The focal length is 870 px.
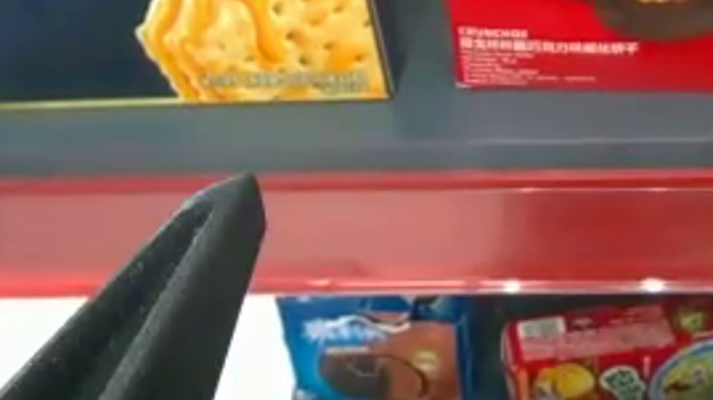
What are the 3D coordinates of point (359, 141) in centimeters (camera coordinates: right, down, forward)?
(0.2, -1.6, 25.1)

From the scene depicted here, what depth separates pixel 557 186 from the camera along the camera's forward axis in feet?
0.771

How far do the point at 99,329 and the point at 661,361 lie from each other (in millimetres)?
469

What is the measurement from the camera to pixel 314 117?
26.1cm

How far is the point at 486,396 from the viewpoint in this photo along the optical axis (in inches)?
23.08

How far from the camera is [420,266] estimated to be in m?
0.254

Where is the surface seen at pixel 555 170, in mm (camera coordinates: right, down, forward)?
(55, -8, 237)

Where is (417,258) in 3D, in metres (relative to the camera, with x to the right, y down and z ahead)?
(0.018, 0.017, 0.254)

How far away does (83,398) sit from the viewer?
94mm

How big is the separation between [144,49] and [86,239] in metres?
0.059

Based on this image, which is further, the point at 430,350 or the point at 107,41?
the point at 430,350

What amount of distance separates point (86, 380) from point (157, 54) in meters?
0.181

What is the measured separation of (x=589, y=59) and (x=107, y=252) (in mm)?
153

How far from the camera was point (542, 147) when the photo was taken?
0.775ft

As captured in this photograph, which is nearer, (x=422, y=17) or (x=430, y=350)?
(x=422, y=17)

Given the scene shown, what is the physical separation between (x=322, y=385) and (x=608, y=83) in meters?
0.405

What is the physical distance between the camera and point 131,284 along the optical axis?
0.106 m

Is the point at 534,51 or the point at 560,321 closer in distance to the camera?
the point at 534,51

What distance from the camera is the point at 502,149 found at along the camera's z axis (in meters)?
0.239

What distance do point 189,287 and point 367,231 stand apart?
0.150 m

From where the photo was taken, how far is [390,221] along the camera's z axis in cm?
25.1
